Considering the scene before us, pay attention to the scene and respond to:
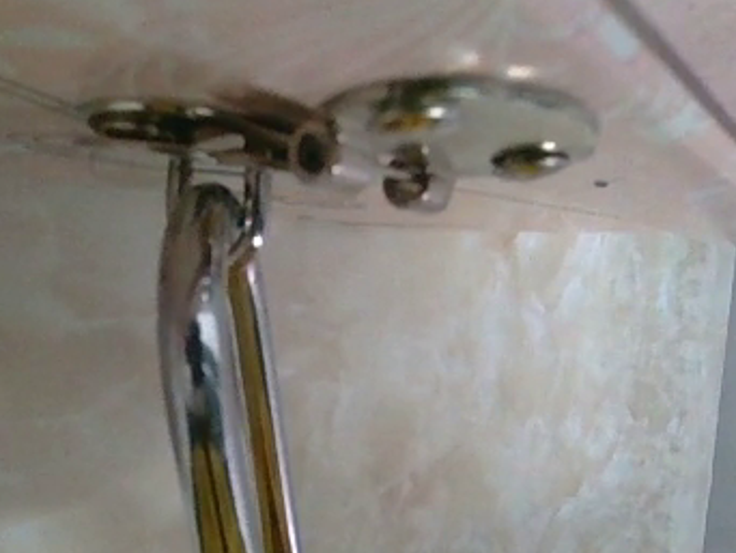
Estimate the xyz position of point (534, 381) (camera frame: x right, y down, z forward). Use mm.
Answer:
(54, 35, 279)

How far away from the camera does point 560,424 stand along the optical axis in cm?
30.4

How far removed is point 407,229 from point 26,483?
4.48 inches

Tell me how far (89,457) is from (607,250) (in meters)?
0.261

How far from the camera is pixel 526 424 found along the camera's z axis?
0.274 m

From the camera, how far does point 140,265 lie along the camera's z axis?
0.130m

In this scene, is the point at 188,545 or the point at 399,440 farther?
the point at 399,440

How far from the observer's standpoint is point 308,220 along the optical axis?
169mm

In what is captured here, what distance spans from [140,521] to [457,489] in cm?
12.0

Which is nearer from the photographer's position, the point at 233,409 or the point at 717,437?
the point at 233,409

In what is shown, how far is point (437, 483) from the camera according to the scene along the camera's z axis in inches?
8.72

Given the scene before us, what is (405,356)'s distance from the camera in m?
0.204

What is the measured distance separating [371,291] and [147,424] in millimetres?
71

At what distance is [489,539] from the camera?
254 millimetres

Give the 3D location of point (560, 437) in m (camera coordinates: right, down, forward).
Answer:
(0.068, 0.058, 0.305)

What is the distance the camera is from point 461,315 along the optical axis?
0.231m

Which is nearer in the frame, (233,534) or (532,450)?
(233,534)

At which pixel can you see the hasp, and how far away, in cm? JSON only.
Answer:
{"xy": [209, 121], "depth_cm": 6.5}
